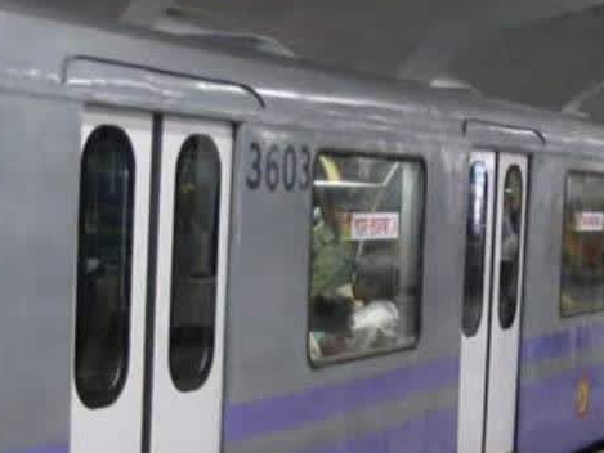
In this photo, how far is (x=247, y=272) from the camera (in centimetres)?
701

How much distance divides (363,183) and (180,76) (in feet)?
6.06

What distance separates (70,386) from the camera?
5.88 meters

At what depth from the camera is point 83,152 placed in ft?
19.7

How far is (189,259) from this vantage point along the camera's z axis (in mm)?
6639

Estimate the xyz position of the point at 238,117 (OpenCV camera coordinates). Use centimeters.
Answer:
(-25, -43, 692)

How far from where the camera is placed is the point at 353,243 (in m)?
8.13

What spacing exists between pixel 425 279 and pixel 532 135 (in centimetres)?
187

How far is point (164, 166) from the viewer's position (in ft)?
21.1

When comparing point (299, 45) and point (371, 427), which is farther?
point (299, 45)

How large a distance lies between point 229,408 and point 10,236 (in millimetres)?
1637

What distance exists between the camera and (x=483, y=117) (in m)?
9.71

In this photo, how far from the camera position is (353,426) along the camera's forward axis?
26.5ft

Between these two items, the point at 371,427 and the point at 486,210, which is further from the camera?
the point at 486,210

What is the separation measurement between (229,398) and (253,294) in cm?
44

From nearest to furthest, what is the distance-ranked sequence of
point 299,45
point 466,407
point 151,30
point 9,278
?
point 9,278 < point 151,30 < point 466,407 < point 299,45

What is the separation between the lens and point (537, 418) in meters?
10.9

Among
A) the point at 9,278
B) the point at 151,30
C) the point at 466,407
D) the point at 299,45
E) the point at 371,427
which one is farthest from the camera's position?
the point at 299,45

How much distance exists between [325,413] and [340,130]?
1254 mm

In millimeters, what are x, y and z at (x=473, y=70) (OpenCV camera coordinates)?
(3269, -2988, 33472)

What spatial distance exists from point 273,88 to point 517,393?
394cm

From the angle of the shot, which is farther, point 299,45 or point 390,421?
point 299,45

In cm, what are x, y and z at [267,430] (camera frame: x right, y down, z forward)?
(-14, 84, 723)
